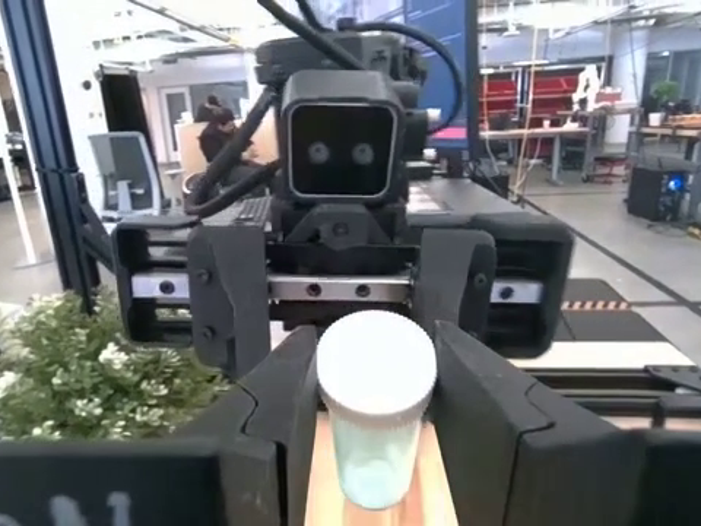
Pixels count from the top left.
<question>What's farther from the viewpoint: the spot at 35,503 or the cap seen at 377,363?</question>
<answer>cap seen at 377,363</answer>
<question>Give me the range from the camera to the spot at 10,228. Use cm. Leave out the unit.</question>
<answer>464.8</answer>
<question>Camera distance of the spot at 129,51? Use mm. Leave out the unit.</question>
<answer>4525</answer>
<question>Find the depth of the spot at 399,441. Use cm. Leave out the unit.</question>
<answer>10.8</answer>
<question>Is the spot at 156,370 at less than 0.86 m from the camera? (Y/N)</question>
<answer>Y.</answer>
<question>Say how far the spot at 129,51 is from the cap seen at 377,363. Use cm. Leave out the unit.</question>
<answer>536.9</answer>
